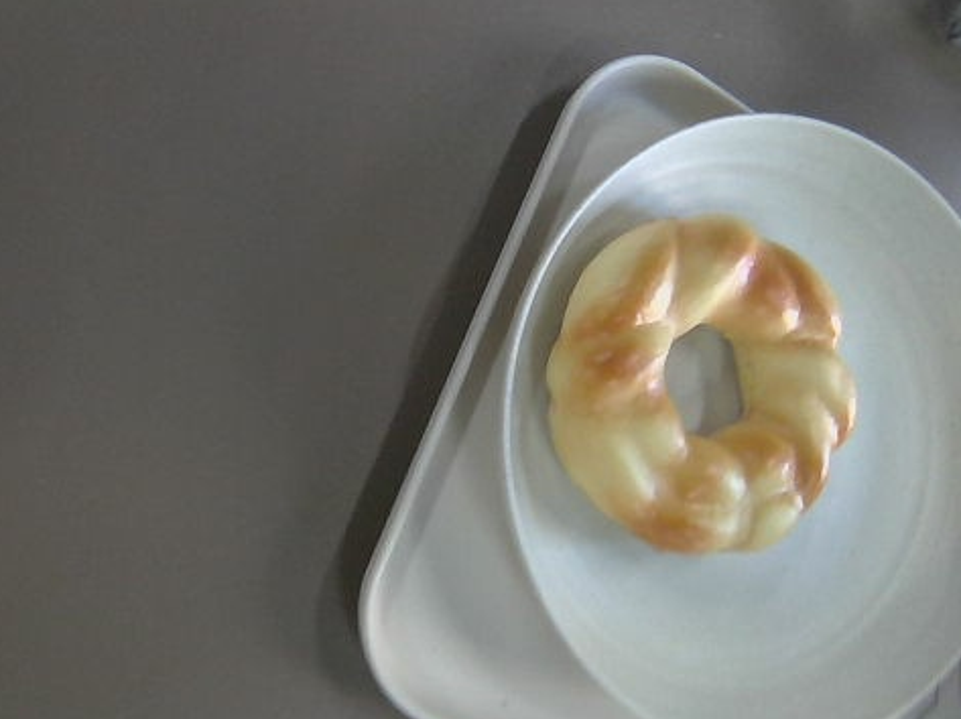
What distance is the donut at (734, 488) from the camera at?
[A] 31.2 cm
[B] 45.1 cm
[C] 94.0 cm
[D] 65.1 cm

A

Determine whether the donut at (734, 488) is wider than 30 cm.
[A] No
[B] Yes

A

